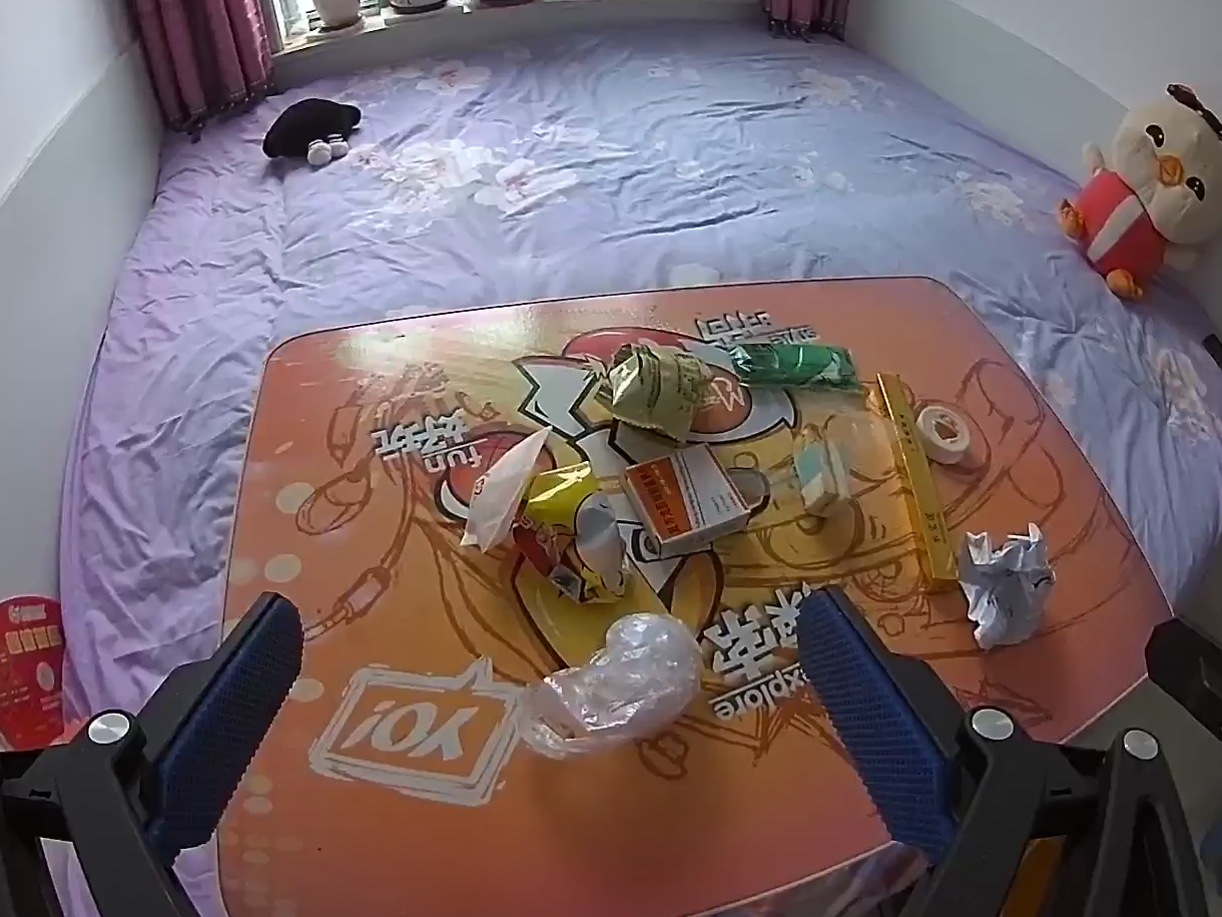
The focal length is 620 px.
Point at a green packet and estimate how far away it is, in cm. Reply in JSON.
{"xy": [756, 362], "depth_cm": 38.1}
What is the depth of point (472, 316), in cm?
42.7
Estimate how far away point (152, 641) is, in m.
0.505
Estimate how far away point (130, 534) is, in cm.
57.9
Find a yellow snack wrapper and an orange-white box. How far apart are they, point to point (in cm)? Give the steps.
Yellow snack wrapper: pixel (567, 533), depth ≈ 27.8 cm
Orange-white box: pixel (684, 497), depth ≈ 30.0 cm
Gap in the image plane ≈ 6.1 cm
Depth gap = 30.0 − 27.8 = 2.2 cm
Distance = √(gap in the image plane² + depth gap²) = √(6.1² + 2.2²) = 6.5 cm
